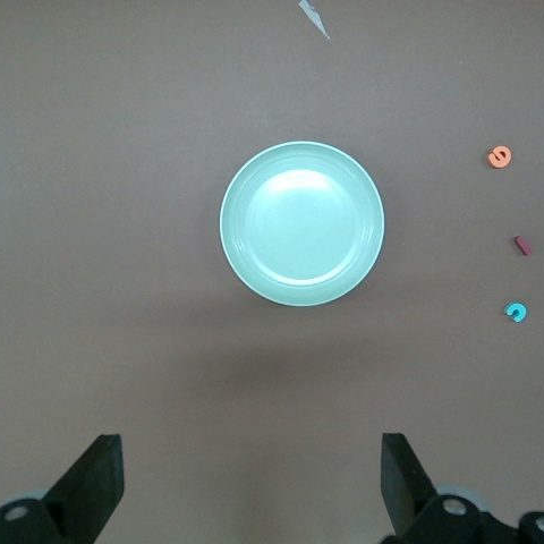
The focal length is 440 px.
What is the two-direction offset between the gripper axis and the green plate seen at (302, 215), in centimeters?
right 3.5 centimeters; up 10.4 centimeters
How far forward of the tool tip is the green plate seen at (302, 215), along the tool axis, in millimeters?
~389 millimeters
